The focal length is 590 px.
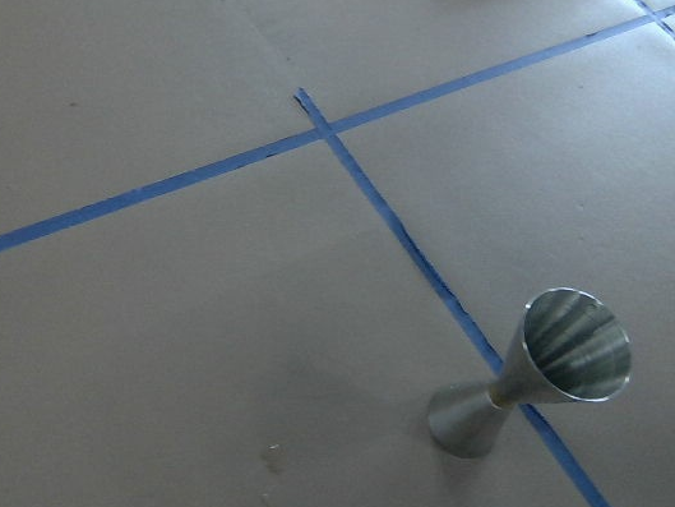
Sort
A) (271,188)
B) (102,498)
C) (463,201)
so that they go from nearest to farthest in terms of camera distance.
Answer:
(102,498) < (271,188) < (463,201)

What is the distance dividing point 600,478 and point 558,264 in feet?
0.451

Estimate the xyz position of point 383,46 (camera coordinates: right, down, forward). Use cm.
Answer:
(3.7, -16.7, 47.5)

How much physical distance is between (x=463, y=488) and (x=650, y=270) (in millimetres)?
218

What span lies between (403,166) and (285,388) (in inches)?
7.14

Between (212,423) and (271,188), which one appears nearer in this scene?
(212,423)

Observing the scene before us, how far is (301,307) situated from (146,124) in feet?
0.524

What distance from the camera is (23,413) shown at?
285 mm

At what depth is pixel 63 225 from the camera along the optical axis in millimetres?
337

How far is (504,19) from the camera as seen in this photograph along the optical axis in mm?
530

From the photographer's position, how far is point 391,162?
0.415 meters

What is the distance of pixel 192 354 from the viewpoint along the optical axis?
31.6 cm

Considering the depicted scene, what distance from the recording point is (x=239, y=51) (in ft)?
1.431

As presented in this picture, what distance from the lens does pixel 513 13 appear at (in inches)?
21.23

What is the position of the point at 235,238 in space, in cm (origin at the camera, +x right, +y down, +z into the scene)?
(-6.1, -0.9, 35.7)

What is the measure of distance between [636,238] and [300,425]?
0.934ft

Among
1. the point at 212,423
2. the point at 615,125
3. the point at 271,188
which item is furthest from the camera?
the point at 615,125

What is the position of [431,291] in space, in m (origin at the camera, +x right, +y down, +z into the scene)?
(0.059, 0.024, 0.368)

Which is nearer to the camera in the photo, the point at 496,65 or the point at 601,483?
the point at 601,483

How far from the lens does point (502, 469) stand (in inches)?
12.64

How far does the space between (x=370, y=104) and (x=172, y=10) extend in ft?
0.536

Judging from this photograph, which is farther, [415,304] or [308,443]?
[415,304]

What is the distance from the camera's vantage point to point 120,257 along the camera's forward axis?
335 mm
